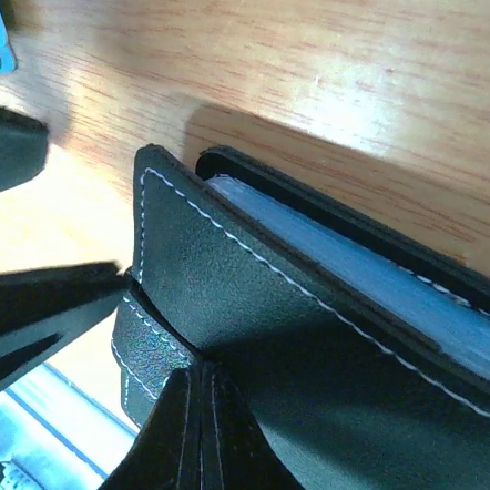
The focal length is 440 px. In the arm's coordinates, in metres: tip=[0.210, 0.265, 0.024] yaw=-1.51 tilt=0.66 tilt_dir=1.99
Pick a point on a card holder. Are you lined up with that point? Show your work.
Card holder: at (389, 398)
Going straight down, the gripper lands at: (246, 332)
Error right in the image ≈ 0.033 m
Error up in the image ≈ 0.029 m (measured parallel to the ground, though from here the point appears below the landing spot)
Image right, in the arm's axes = (cos(yaw), sin(yaw)) = (cos(-1.51), sin(-1.51)) = (0.061, -0.998)
Image up, in the arm's axes = (-sin(yaw), cos(yaw)) = (0.998, 0.061)
Move = error right · image right + error up · image up = 0.033 · (0.061, -0.998) + 0.029 · (0.998, 0.061) = (0.031, -0.031) m
Goal = tip + move = (0.210, 0.265) + (0.031, -0.031) = (0.241, 0.234) m
Length of the move = √(0.031² + (-0.031)²) = 0.044 m
Lined up (within 0.02 m)? 0.044 ≥ 0.02, so no
